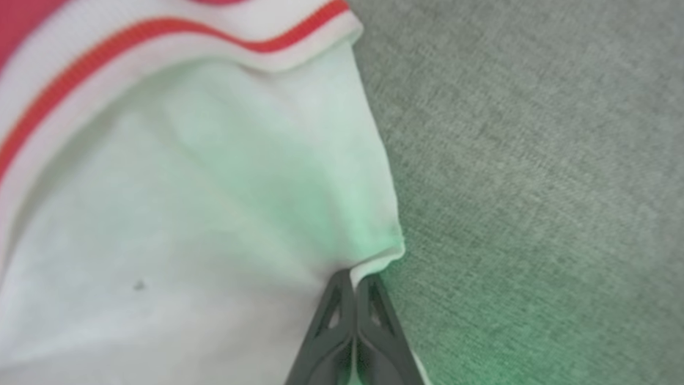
(1) How far away from the viewer does the spot at (x=361, y=34) sit? Reply in plain English.
Solution: 9.4cm.
(2) Kindly provide the distance between the spot at (x=494, y=234) and the spot at (x=547, y=80). Reply in plain English.
Solution: 4.4cm
(3) Depth of the spot at (x=78, y=124) from the viewer? Reply in plain English.
Solution: It's roughly 7.6cm from the lens.
